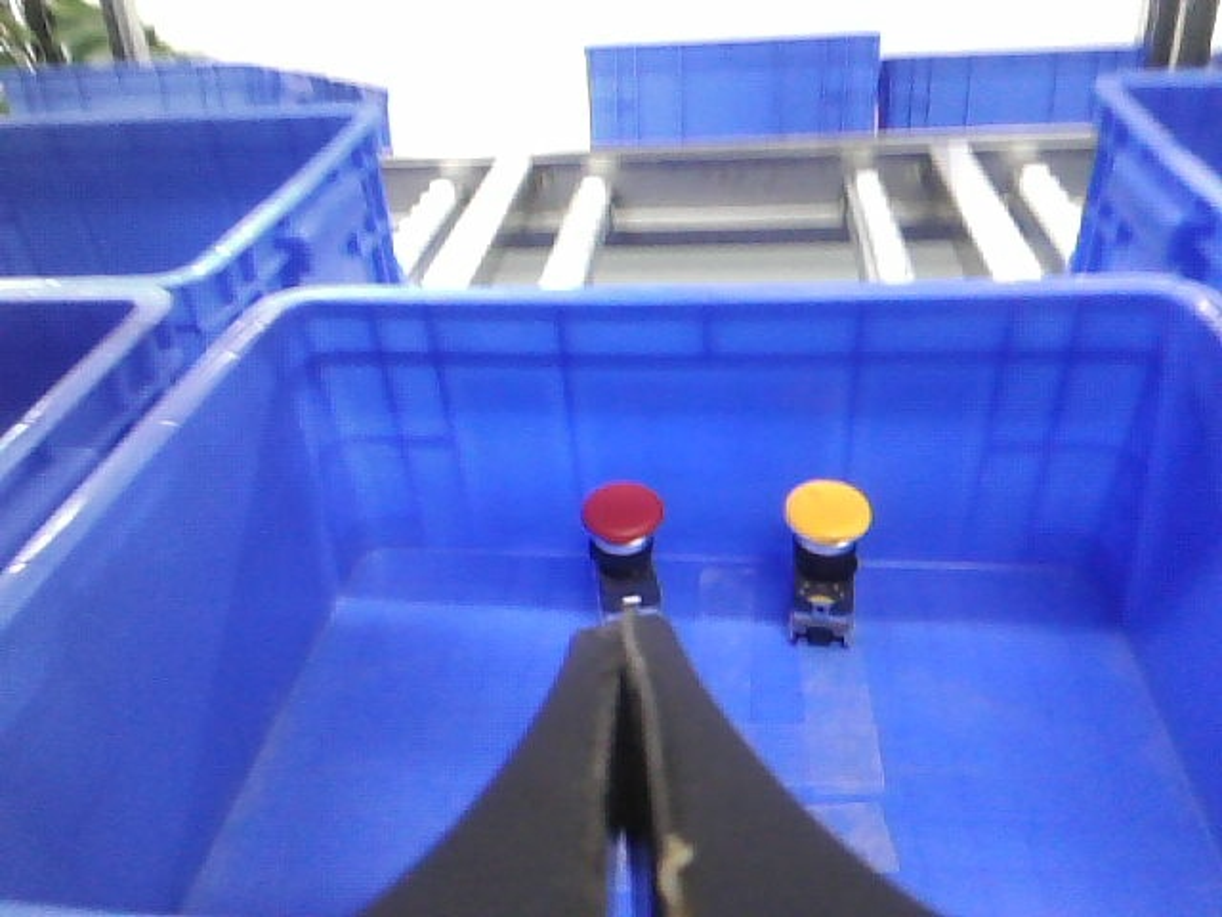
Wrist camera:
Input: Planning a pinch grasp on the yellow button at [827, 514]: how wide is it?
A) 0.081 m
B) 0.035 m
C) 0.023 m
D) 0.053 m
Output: B
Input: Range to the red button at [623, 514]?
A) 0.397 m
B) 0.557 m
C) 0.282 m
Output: A
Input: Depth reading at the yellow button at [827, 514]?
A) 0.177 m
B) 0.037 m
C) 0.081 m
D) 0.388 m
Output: D
